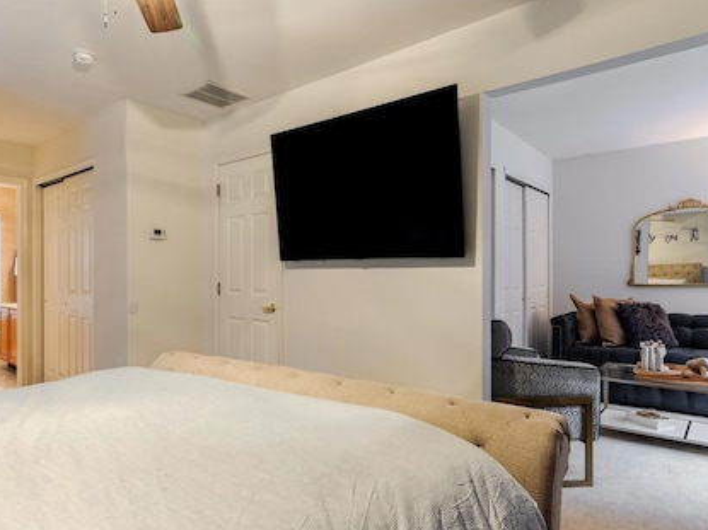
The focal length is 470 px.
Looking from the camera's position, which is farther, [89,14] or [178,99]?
[178,99]

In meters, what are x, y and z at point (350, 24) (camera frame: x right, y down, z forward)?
(-0.02, -1.31, 2.67)

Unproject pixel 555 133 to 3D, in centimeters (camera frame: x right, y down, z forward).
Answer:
(201, -130, 486)

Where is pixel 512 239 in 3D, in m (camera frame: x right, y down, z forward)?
(1.59, -0.24, 4.80)

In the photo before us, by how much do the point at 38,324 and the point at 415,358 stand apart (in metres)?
4.00

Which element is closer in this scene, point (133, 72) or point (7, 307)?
point (133, 72)

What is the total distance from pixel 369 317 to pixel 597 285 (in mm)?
3773

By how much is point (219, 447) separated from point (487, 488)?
24.6 inches

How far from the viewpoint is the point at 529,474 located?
1.17m

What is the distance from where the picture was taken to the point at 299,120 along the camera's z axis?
3.47m

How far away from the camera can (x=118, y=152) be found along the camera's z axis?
369 cm

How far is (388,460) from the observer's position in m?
1.01

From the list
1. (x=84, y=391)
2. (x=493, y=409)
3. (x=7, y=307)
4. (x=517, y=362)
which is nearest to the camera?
(x=493, y=409)

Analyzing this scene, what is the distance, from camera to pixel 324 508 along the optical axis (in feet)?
2.68

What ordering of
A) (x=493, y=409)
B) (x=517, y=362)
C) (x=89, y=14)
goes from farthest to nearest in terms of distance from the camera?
(x=517, y=362), (x=89, y=14), (x=493, y=409)

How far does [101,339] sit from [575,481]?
11.9 ft

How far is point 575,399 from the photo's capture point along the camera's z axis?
9.42 feet

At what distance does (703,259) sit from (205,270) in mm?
5066

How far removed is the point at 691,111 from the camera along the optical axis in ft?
14.1

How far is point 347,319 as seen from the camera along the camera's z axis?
3195 millimetres

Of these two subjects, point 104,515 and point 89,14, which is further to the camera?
point 89,14

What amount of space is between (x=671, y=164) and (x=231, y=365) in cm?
538

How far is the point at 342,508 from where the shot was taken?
2.71 ft
